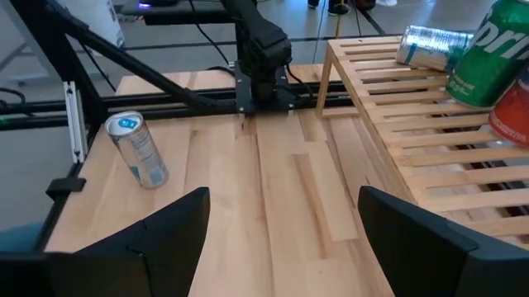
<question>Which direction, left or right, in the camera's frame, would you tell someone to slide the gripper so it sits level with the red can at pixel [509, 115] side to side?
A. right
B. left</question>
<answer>A</answer>
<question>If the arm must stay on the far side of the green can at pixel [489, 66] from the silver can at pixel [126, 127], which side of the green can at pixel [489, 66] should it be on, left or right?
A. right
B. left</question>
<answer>A</answer>
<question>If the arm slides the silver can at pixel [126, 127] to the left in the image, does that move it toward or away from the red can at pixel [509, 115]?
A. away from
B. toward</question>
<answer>A</answer>
